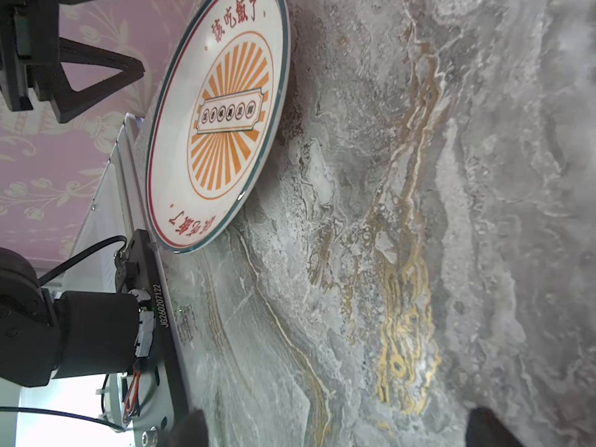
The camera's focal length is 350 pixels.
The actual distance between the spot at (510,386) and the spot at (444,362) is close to two centimetres.
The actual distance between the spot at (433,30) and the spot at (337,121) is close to six centimetres.
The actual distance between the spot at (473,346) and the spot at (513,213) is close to five centimetres.
